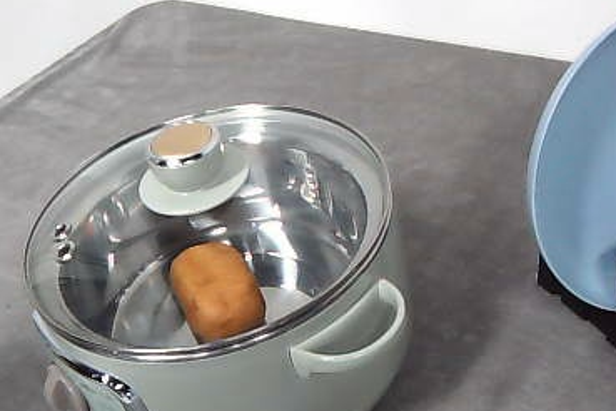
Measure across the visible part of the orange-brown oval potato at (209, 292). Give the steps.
Real size ≈ 5.3 cm
Opposite edges: (180, 307), (251, 273)
Apparent size = √((251 - 180)² + (307 - 273)²) = 79 px
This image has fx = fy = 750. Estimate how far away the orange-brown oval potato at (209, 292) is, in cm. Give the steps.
Depth = focal length · real size / apparent size = 750 · 5.3 / 79 = 50.3 cm
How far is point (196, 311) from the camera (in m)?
0.498
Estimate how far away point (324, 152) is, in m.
0.526
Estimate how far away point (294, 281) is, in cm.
57.9
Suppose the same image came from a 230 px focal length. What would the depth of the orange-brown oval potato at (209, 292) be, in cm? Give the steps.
Depth = focal length · real size / apparent size = 230 · 5.3 / 79 = 15.4 cm
